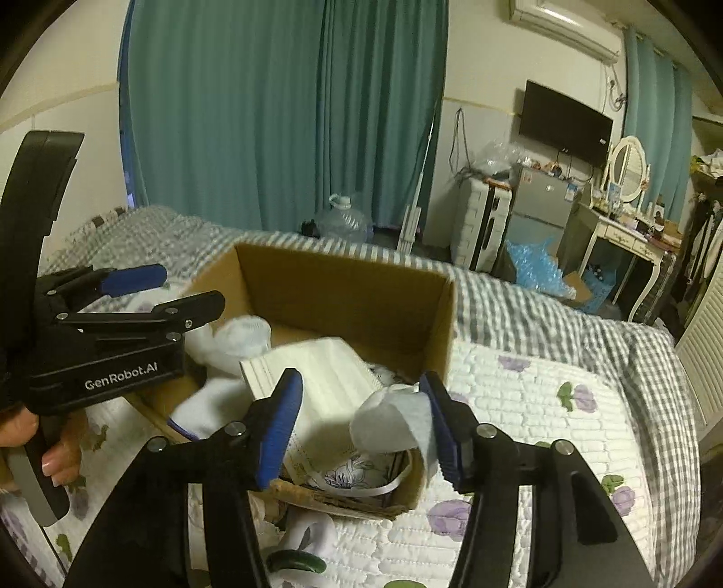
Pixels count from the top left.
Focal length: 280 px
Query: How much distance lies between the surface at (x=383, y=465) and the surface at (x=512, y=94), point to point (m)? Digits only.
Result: 2.175
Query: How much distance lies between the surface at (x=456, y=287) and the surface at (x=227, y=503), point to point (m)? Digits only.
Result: 0.208
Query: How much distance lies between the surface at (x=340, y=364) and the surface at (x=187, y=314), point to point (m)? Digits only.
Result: 0.114
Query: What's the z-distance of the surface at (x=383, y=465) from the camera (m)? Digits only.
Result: 0.166
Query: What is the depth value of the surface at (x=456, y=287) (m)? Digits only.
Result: 0.215
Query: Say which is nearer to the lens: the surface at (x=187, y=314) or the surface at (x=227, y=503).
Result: surface at (x=227, y=503)
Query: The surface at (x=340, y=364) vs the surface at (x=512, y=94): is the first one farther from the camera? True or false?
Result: False
